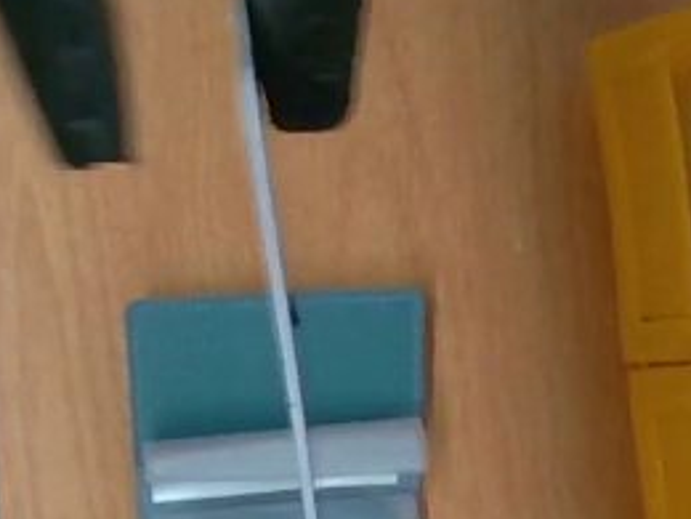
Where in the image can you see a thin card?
(285, 328)

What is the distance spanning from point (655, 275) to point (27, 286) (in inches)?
8.74

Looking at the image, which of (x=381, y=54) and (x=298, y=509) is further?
(x=381, y=54)

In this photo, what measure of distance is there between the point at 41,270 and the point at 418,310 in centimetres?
13.6

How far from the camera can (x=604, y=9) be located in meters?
0.42

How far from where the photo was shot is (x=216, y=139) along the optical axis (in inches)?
15.00

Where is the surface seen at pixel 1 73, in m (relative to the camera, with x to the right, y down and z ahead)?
(-0.120, -0.064, 0.367)

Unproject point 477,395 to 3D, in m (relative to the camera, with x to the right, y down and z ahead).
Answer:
(0.050, 0.052, 0.397)

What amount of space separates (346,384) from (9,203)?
0.441ft

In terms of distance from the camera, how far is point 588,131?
41.4 centimetres

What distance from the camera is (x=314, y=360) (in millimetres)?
373

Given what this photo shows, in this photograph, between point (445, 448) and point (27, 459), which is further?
point (445, 448)

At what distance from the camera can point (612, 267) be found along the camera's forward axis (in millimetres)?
412

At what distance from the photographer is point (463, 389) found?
1.298ft

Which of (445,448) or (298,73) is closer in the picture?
(298,73)

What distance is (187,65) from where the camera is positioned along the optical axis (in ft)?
1.25

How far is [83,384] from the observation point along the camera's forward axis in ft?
1.20

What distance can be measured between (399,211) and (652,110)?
9.6cm
